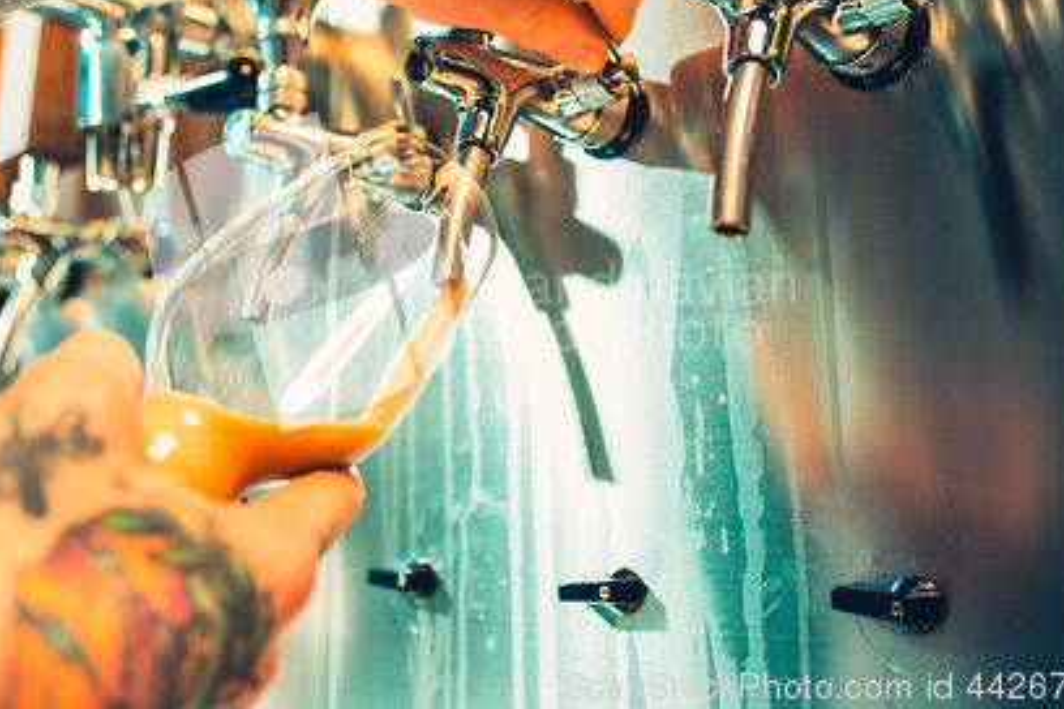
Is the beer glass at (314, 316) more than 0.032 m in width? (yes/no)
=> Yes.
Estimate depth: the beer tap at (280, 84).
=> Approximately 0.592 m.
